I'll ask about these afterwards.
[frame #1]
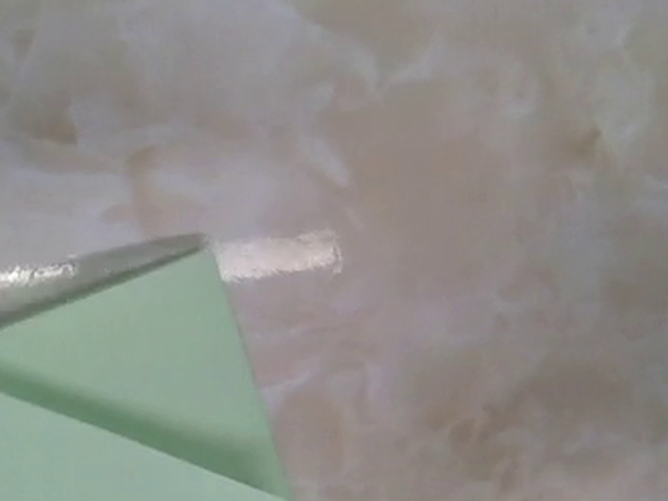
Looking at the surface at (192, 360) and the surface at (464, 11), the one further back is the surface at (464, 11).
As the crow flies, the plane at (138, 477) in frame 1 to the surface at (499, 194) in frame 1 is 125 millimeters.
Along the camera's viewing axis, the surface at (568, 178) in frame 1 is 243 millimeters out.
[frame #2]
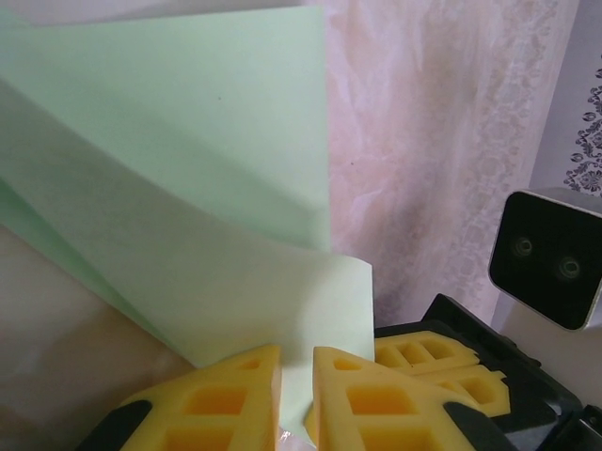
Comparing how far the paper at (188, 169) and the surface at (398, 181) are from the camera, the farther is the surface at (398, 181).
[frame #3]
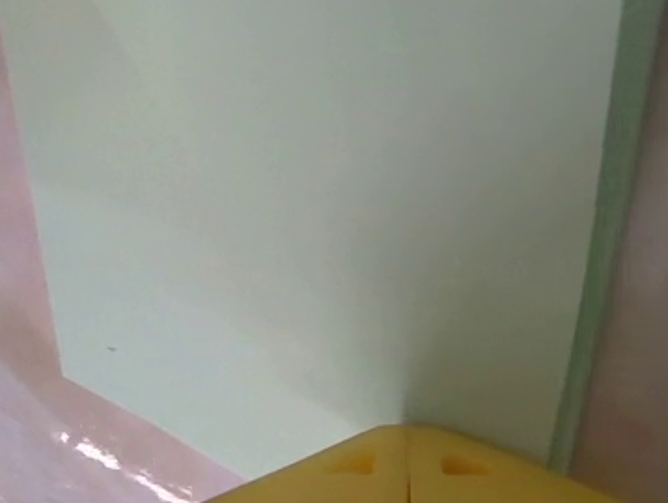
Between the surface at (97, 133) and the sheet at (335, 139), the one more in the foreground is the sheet at (335, 139).
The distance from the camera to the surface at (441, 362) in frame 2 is 116 millimeters.
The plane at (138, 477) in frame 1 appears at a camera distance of 176 millimeters.
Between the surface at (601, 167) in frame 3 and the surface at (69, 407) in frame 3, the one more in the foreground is the surface at (601, 167) in frame 3.
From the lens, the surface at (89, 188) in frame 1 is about 173 millimeters away.
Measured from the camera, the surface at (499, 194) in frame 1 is 231 millimeters away.
